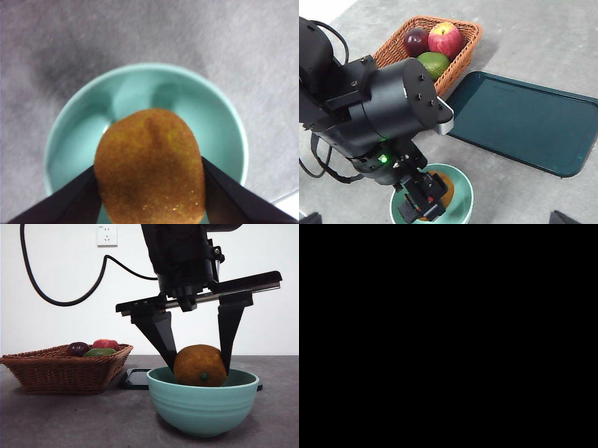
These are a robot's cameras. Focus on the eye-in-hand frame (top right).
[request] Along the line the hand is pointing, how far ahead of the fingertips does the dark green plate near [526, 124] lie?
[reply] 404 millimeters
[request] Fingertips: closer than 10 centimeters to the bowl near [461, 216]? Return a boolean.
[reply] false
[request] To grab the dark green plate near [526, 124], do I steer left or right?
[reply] right
